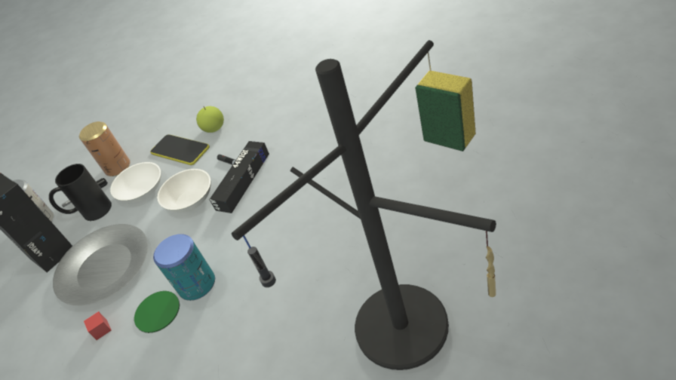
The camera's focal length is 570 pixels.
(1) Which is nearer to the camera, would you say: the plate at 99,265 or the phone at 179,149?
Solution: plate
(2) Does the gap between the lens and the bowl at 185,191 exceed 0.67 m? True or false?
Solution: True
(3) I'm wondering how far the phone at 179,149 is from the plate at 99,265. I need it in m.
Solution: 0.34
(4) Which is nearer to the camera, would you say: point 151,331 or point 78,231?
Solution: point 151,331
(5) checking depth order, point 530,15 or point 230,212 nearer the camera?
Solution: point 230,212
